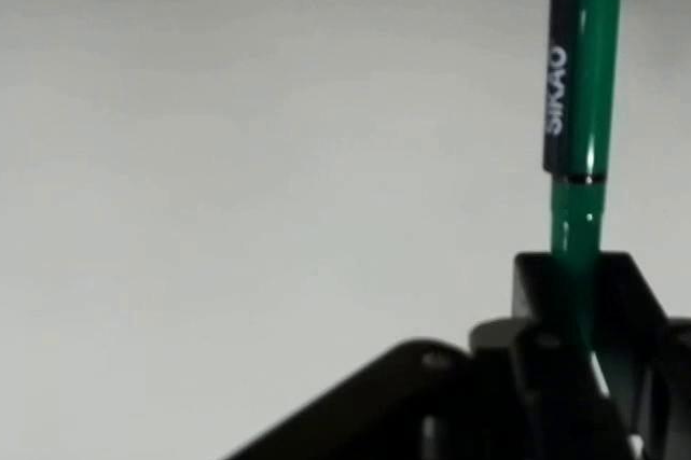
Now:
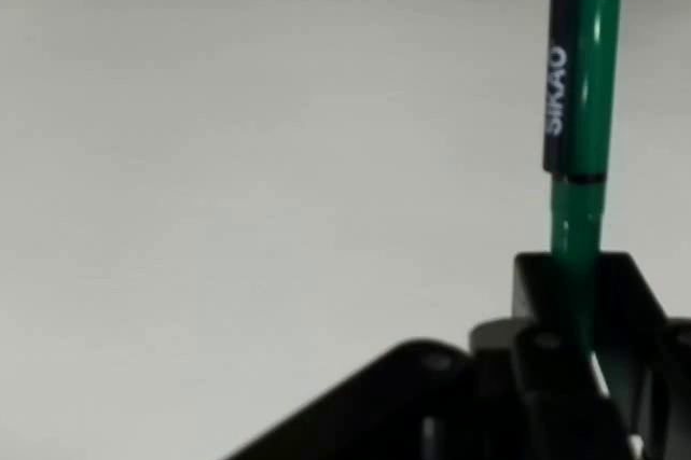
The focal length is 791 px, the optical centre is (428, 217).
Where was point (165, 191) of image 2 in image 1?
[247, 210]
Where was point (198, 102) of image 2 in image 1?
[279, 124]
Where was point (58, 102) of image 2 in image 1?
[148, 126]
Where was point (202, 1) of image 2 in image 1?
[282, 28]
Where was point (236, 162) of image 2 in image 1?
[314, 181]
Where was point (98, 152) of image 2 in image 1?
[185, 173]
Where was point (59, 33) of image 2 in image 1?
[150, 61]
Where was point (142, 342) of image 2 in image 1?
[225, 356]
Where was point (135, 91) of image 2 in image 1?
[219, 114]
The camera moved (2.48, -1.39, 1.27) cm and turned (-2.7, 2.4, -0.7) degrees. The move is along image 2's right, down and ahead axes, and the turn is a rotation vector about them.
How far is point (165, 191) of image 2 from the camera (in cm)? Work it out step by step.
Same point in image 1: (247, 210)
Lens distortion: small
Without the rotation = (247, 210) rotated by (2.7, -2.4, 0.7) degrees = (212, 170)
Disparity in x = 212 − 165 = 47 px
Pixels from centre = 212 − 428 = -216 px
Depth = (focal length × move right − pixels from centre × move ahead) ÷ disparity = (791 × 2.48 − (-216) × 1.27) ÷ 47 = (1961.68 − (-274.32)) ÷ 47 = 2236 ÷ 47 = 47.6 cm
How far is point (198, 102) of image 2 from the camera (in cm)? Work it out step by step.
Same point in image 1: (279, 124)
Lens distortion: small
Without the rotation = (279, 124) rotated by (2.7, -2.4, 0.7) degrees = (245, 83)
Disparity in x = 245 − 198 = 47 px
Pixels from centre = 245 − 428 = -183 px
Depth = (focal length × move right − pixels from centre × move ahead) ÷ disparity = (791 × 2.48 − (-183) × 1.27) ÷ 47 = (1961.68 − (-232.41)) ÷ 47 = 2194.09 ÷ 47 = 46.7 cm
